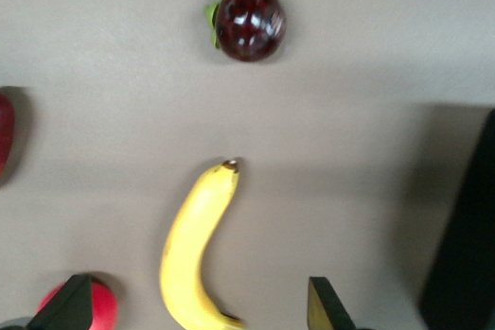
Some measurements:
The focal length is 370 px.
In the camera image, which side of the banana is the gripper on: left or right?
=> right
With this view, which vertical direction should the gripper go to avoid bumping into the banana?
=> up
